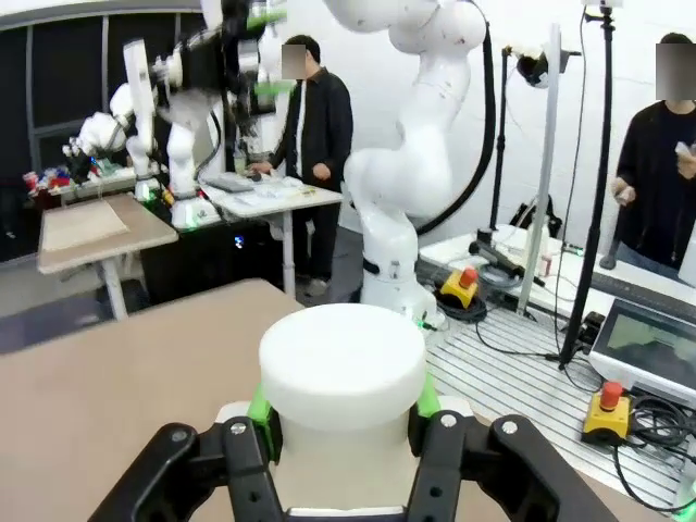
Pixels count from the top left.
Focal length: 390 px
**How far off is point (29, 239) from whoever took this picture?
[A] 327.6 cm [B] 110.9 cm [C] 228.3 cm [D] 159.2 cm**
A

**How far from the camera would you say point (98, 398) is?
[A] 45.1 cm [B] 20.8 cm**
A

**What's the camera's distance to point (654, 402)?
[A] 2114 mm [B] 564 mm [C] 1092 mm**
B

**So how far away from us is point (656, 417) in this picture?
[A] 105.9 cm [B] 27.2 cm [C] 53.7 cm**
C

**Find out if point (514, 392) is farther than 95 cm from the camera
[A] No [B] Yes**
A

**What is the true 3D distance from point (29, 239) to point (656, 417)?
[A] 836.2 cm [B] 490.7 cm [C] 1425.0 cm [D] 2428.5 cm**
B

